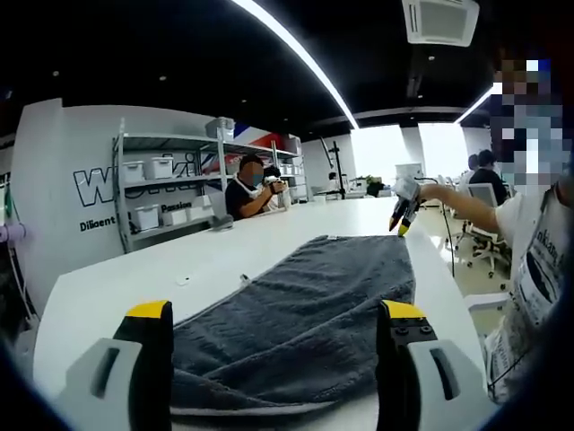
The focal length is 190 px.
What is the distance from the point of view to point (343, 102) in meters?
3.13

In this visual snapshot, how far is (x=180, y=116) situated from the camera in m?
2.57

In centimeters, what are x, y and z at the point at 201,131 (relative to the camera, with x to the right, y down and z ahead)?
(-144.2, -154.7, 298.5)

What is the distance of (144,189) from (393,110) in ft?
19.36

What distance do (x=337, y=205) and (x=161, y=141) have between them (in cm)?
222.6

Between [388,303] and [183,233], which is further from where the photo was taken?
[183,233]

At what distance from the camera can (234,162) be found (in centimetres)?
332.2

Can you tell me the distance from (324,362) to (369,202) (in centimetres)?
145.8

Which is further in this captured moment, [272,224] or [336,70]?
[336,70]

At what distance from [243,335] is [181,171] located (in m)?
3.04

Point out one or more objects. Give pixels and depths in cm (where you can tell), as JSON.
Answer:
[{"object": "white table", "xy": [117, 287]}, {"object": "seated person", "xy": [244, 190], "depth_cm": 158.9}, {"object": "dark grey towel", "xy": [305, 310], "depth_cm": 25.9}]

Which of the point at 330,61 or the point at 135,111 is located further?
the point at 330,61

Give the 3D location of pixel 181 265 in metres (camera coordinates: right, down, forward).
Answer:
(-0.309, 0.152, 0.521)

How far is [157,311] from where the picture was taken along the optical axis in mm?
79

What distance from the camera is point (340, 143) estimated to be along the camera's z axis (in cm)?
563.5

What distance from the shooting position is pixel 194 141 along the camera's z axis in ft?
7.69

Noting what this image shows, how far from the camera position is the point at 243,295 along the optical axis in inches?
12.69

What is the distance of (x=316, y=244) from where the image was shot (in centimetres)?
56.7
